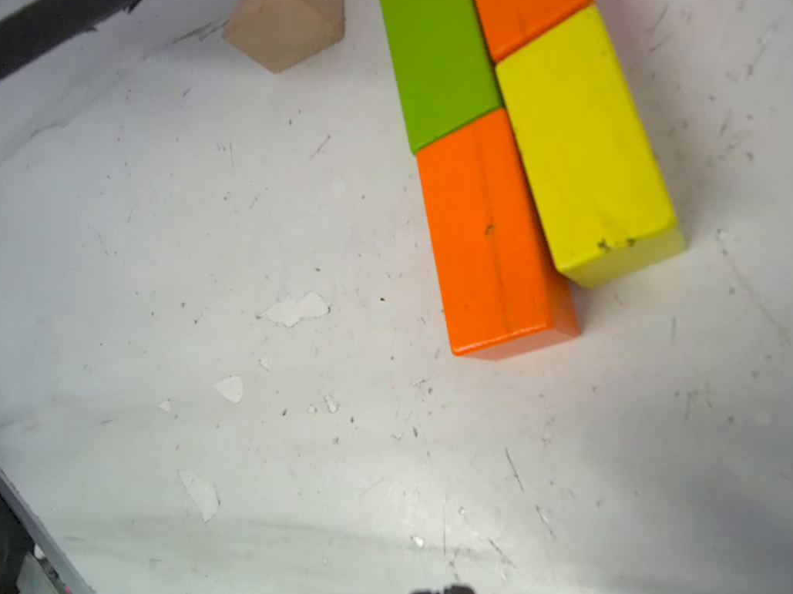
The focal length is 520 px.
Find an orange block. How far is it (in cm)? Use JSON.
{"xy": [504, 290], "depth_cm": 13.7}
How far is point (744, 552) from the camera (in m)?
0.131
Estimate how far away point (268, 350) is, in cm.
21.9
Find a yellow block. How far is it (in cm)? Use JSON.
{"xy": [607, 213], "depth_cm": 12.6}
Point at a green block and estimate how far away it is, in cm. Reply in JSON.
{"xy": [432, 27], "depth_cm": 15.8}
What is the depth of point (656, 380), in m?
0.145
